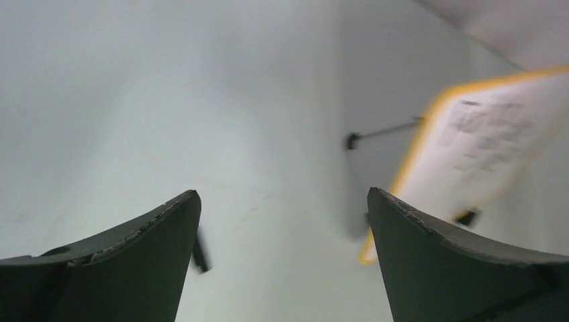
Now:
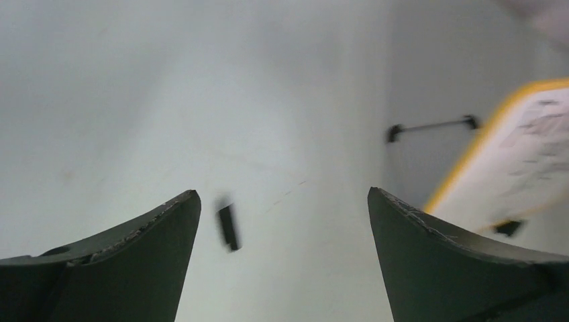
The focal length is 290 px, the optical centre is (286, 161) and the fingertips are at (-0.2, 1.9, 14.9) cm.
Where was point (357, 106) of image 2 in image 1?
[312, 119]
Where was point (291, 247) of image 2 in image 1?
[262, 262]
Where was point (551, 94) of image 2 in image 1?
[470, 96]
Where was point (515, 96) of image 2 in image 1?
[438, 99]
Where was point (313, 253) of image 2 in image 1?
[284, 265]
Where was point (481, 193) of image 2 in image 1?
[433, 189]
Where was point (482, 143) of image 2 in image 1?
[421, 143]
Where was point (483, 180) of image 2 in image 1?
[432, 177]
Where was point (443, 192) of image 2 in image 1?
[396, 192]
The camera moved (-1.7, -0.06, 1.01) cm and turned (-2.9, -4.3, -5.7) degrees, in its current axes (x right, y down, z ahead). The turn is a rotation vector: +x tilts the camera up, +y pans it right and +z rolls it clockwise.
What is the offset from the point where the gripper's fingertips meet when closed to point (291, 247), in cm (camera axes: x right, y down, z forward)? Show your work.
In image 1: (262, 262)
Lens distortion: small
Without the rotation = (262, 262) rotated by (2.9, 4.3, 5.7) degrees = (275, 244)
Disparity in x = 275 − 291 = -16 px
Pixels from centre = 275 − 286 = -11 px
Depth = (focal length × move right − pixels from centre × move ahead) ÷ disparity = (290 × (-1.7) − (-11) × 1.01) ÷ (-16) = (-493 − (-11.11)) ÷ (-16) = -481.89 ÷ (-16) = 30.1 cm
Right of the camera = (x − centre x) × depth ÷ focal length = (291 − 286) × 30.1 ÷ 290 = 0.5 cm
Down from the camera = (y − centre y) × depth ÷ focal length = (247 − 161) × 30.1 ÷ 290 = 8.9 cm
From the fingertips = (right, down, depth) − fingertips = (0.5, 8.9, 30.1) − (-0.2, 1.9, 14.9) = (0.7, 7.0, 15.2) cm
Between the fingers? no
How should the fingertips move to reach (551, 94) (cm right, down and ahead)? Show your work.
In image 1: (470, 96)
Lens distortion: small
Without the rotation = (470, 96) rotated by (2.9, 4.3, 5.7) degrees = (511, 98)
Disparity in x = 511 − 551 = -40 px
Pixels from centre = 511 − 286 = 225 px
Depth = (focal length × move right − pixels from centre × move ahead) ÷ disparity = (290 × (-1.7) − 225 × 1.01) ÷ (-40) = (-493 − 227.25) ÷ (-40) = -720.25 ÷ (-40) = 18.0 cm
Right of the camera ≈ 16.7 cm
Down from the camera ≈ -4.2 cm
From the fingertips = (right, down, depth) − fingertips = (16.7, -4.2, 18.0) − (-0.2, 1.9, 14.9) = (16.9, -6.1, 3.1) cm
Between the fingers? no
